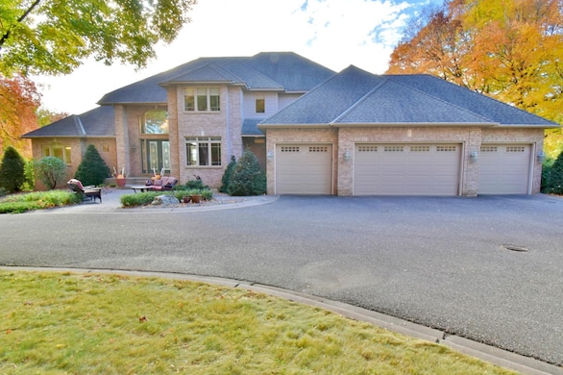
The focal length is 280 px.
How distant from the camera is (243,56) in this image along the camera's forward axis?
74.6 ft

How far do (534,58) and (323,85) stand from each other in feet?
42.2

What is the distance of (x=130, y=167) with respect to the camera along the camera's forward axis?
63.4ft

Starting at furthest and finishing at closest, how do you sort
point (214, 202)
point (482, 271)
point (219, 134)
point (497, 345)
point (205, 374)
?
point (219, 134) → point (214, 202) → point (482, 271) → point (497, 345) → point (205, 374)

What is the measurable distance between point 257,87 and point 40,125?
33969mm

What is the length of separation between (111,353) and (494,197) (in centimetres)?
1546

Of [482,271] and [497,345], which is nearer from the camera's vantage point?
[497,345]

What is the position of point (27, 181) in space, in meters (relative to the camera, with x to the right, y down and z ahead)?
(-15.79, -0.39, 17.33)

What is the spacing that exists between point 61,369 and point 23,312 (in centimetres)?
139

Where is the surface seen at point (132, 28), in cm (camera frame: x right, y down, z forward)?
(-532, -566, 1000)

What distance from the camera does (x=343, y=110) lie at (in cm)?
1458

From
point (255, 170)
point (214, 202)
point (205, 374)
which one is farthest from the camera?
point (255, 170)

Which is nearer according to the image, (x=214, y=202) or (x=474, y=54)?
(x=214, y=202)

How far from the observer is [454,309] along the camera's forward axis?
3.43 metres

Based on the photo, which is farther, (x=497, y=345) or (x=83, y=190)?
(x=83, y=190)

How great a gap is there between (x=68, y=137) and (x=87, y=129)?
51.4 inches

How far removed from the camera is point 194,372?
7.24ft

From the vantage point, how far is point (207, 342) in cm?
258

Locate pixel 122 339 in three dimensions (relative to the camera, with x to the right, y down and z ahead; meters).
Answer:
(-1.49, 1.42, 2.61)

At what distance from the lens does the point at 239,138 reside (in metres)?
17.5

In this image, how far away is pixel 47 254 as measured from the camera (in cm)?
541

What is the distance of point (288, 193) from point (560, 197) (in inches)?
486

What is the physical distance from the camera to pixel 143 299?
3.42 metres
